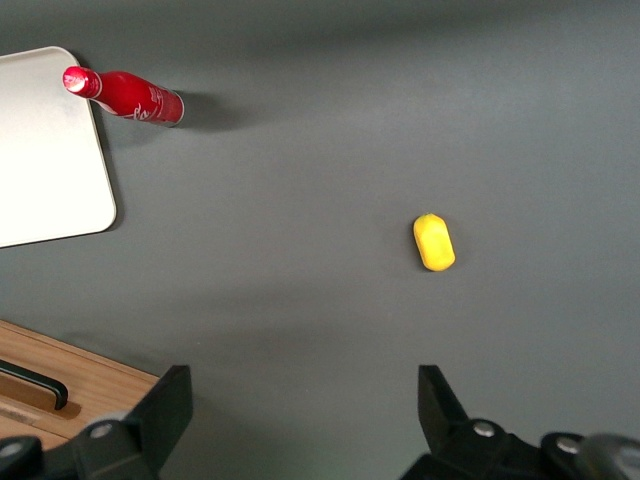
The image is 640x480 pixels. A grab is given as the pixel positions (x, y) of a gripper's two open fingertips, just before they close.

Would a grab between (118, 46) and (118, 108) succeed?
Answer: No

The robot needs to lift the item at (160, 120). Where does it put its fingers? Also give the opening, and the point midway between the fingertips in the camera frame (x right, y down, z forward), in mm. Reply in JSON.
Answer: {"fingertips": [[97, 50], [101, 123]], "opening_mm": 74, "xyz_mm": [-240, -163, 407]}

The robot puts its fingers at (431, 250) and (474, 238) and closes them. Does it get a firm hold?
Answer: No

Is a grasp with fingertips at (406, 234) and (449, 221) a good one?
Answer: Yes

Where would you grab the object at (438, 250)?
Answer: [[410, 249], [452, 234]]

